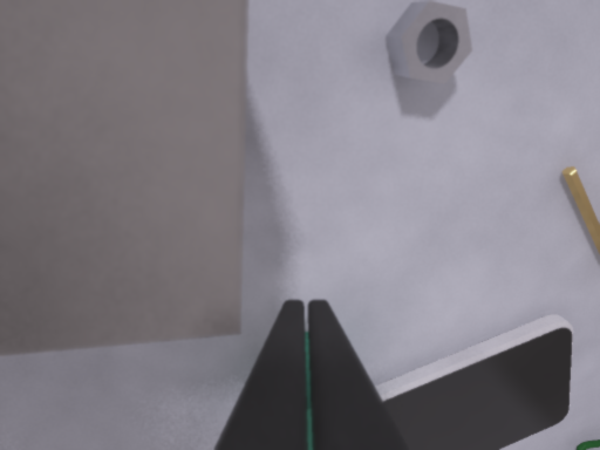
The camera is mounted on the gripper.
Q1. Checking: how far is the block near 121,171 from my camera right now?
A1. About 6.0 centimetres from the camera.

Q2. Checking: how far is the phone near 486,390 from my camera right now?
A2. About 18.6 centimetres from the camera.

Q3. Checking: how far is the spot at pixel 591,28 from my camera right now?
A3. About 13.5 centimetres from the camera.

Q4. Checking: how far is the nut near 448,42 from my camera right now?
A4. About 12.1 centimetres from the camera.

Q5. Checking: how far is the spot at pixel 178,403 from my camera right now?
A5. About 15.8 centimetres from the camera.

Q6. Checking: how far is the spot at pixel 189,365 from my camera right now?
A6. About 15.2 centimetres from the camera.

